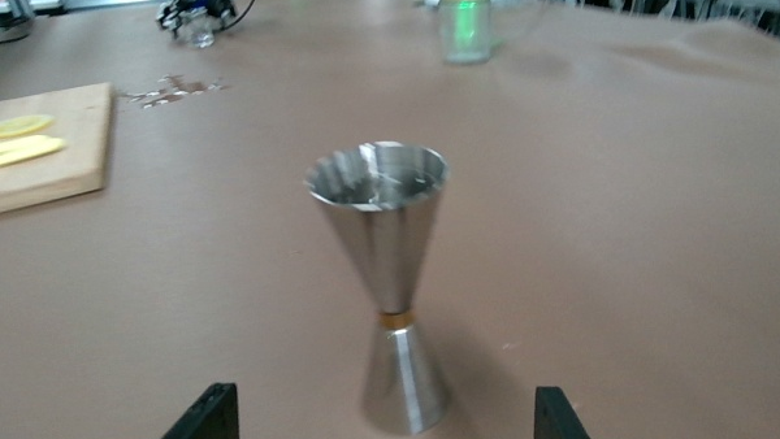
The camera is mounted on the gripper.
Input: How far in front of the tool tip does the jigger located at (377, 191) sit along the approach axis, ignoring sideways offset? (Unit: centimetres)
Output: About 3.7 centimeters.
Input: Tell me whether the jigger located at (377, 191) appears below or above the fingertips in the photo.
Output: Above.
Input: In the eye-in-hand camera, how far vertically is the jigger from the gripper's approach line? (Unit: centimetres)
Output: Up 6.4 centimeters.
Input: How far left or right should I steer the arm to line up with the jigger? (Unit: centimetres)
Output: Left 0.6 centimeters.
